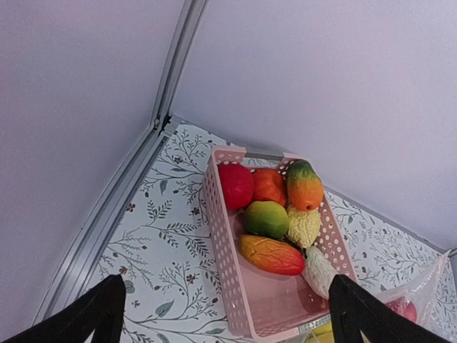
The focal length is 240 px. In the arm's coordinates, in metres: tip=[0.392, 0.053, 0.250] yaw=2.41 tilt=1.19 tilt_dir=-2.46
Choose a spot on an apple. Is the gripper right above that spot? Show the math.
Apple: pixel (402, 306)
Spot straight below the gripper: (157, 322)
Gap right in the picture ≈ 0.314 m
Gap up in the picture ≈ -0.010 m (measured parallel to the ground, though from here the point appears above the landing spot)
Picture right, in the arm's axes = (cos(yaw), sin(yaw)) = (cos(2.41), sin(2.41)) = (-0.744, 0.668)
Picture up, in the arm's axes = (-sin(yaw), cos(yaw)) = (-0.668, -0.744)
Move = gap right × picture right + gap up × picture up = 0.314 × (-0.744, 0.668) + (-0.010) × (-0.668, -0.744) = (-0.227, 0.217) m
New position = tip + move = (0.392, 0.053) + (-0.227, 0.217) = (0.165, 0.270) m
Distance to move = √((-0.227)² + 0.217²) = 0.314 m
Lined up (within 0.02 m)? 0.314 ≥ 0.02, so no
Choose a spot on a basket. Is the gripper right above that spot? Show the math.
Basket: pixel (270, 307)
Spot straight below the gripper: (157, 322)
Gap right in the picture ≈ 0.170 m
Gap up in the picture ≈ 0.033 m
Picture right, in the arm's axes = (cos(yaw), sin(yaw)) = (cos(2.41), sin(2.41)) = (-0.744, 0.668)
Picture up, in the arm's axes = (-sin(yaw), cos(yaw)) = (-0.668, -0.744)
Move = gap right × picture right + gap up × picture up = 0.170 × (-0.744, 0.668) + 0.033 × (-0.668, -0.744) = (-0.149, 0.089) m
New position = tip + move = (0.392, 0.053) + (-0.149, 0.089) = (0.243, 0.142) m
Distance to move = √((-0.149)² + 0.089²) = 0.174 m
Lined up (within 0.02 m)? 0.174 ≥ 0.02, so no
